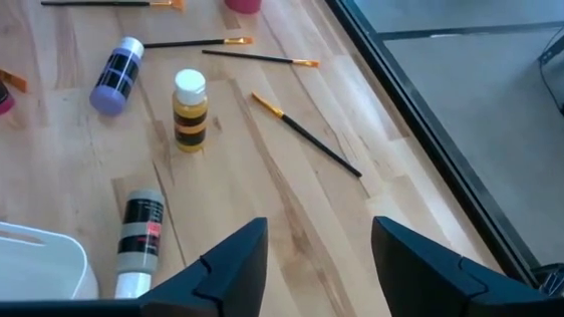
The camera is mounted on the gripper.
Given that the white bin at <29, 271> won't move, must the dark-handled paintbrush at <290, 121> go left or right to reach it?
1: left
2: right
1

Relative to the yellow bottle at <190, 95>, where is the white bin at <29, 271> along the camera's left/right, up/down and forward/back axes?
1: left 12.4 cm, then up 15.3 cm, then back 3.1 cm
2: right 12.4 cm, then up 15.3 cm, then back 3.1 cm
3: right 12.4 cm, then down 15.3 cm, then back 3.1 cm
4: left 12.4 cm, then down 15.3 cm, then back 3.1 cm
4

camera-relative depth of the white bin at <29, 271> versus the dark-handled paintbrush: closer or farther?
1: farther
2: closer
2

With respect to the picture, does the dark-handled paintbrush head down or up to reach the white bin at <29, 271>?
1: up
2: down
2

